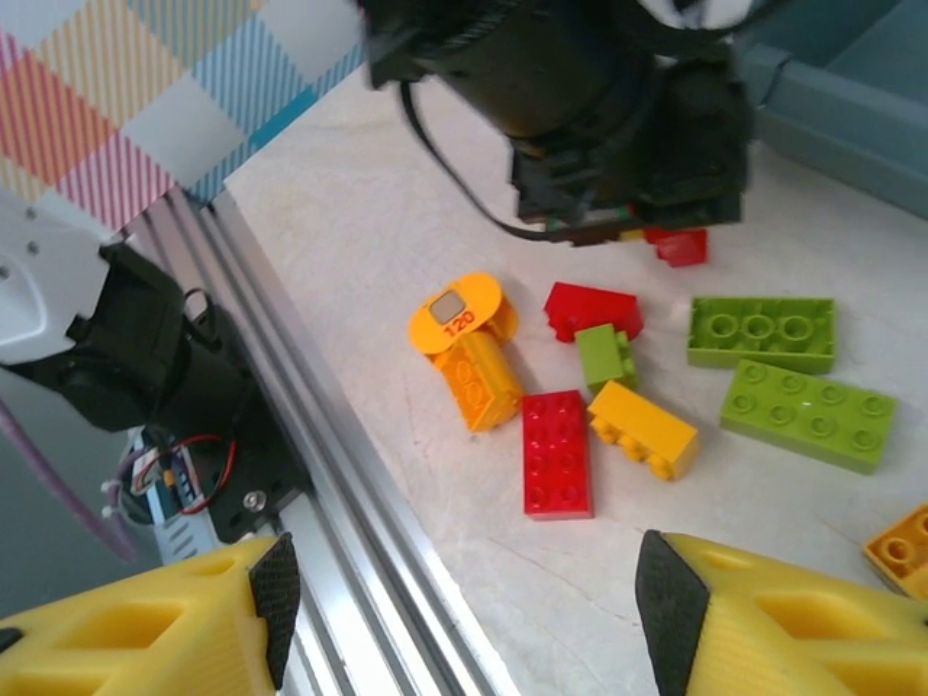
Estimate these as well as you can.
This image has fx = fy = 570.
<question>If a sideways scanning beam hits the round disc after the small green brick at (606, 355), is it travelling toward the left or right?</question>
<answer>left</answer>
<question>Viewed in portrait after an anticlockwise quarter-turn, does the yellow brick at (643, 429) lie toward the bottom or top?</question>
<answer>top</answer>
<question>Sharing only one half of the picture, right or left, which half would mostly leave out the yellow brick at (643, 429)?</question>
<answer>left</answer>
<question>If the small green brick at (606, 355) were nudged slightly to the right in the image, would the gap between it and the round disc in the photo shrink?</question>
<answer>no</answer>
